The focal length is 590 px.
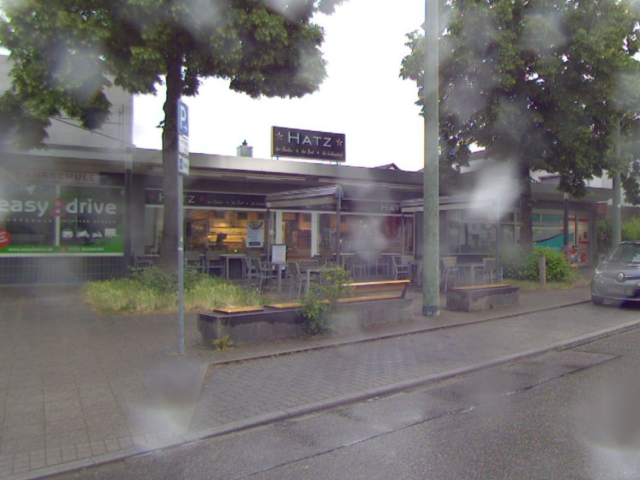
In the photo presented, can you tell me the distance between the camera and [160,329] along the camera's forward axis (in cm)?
956

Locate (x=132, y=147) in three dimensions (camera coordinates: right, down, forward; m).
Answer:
(-5.44, -2.62, 18.06)

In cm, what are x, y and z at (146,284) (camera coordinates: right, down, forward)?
(-376, 93, 1352)

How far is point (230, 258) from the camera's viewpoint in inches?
818

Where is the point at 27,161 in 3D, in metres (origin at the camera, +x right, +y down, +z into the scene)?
(-8.36, -2.20, 18.16)

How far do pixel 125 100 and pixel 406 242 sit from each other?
38.9 feet

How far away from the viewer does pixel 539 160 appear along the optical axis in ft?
60.8

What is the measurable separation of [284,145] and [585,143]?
10.3m

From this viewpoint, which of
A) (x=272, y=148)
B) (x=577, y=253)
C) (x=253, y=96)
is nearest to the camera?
(x=253, y=96)

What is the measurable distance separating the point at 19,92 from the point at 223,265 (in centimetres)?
840

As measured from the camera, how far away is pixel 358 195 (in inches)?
903

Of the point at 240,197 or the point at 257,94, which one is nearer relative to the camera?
the point at 257,94

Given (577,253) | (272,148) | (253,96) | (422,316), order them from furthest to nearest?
(577,253) → (272,148) → (253,96) → (422,316)

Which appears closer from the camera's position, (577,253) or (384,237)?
(384,237)

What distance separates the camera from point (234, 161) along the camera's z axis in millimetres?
19332

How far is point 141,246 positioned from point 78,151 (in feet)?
11.5

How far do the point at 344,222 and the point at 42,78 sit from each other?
1860cm

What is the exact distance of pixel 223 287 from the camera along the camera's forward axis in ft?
44.2

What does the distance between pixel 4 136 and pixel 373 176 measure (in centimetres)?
1152

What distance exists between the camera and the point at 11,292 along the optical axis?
14930 mm

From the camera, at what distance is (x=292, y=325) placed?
9.10 meters

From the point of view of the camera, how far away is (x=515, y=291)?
14.7 meters

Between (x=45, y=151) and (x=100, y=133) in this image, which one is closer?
(x=45, y=151)
